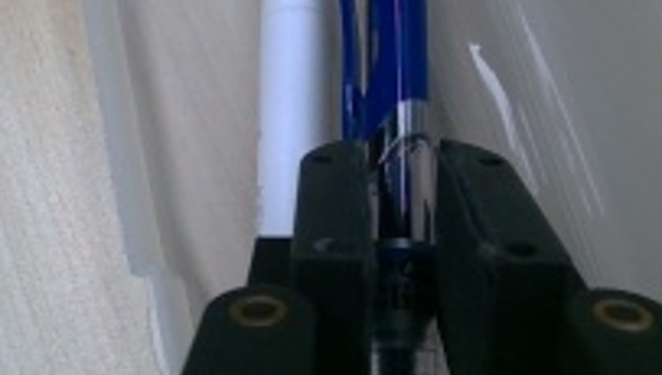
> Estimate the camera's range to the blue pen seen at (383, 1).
Estimated at 9.6 cm.
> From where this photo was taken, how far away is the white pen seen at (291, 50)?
Depth: 12.4 cm.
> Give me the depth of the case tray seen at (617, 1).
The case tray seen at (617, 1) sits about 14.5 cm away.
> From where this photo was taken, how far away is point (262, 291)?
Approximately 7.0 cm.
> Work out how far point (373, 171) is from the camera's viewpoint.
About 9.4 cm from the camera.
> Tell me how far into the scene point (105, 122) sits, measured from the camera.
I'd say 13.7 cm.
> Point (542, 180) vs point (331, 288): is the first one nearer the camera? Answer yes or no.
No.
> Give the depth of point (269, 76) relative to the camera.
Point (269, 76) sits about 12.4 cm away.
